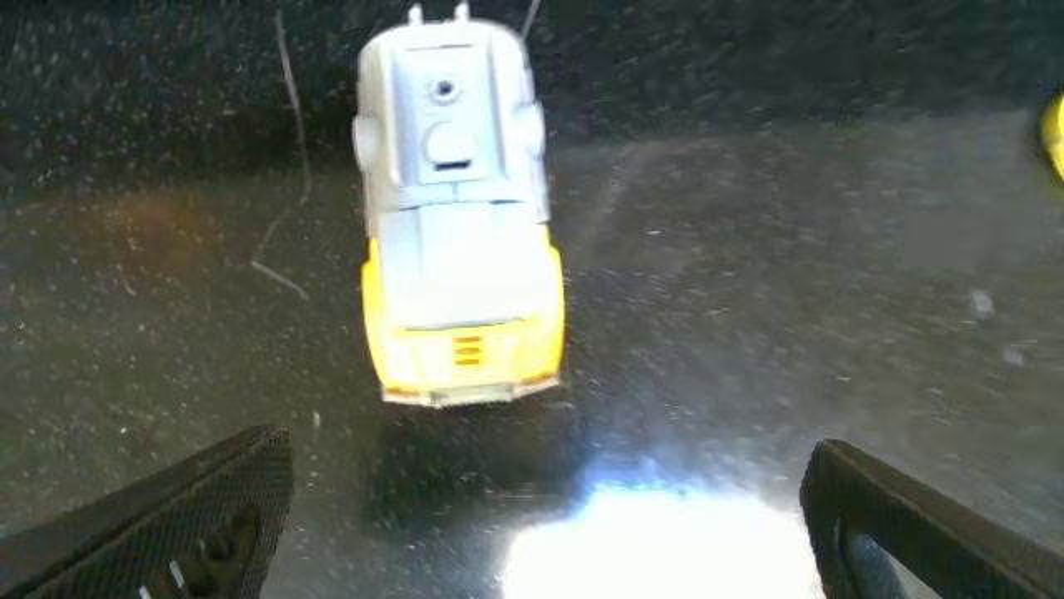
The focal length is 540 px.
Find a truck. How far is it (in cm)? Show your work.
Location: (458, 250)
Endpoints: (364, 211), (548, 195)
Span in pixels = √((548 - 364)² + (211 - 195)²) = 185 px
Real span ≈ 4.8 cm
Distance from the camera = focal length · real span / span in pixels = 540 · 4.8 / 185 = 14.0 cm
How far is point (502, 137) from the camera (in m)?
0.14
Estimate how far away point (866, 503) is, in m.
0.08
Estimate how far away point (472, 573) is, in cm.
18.4
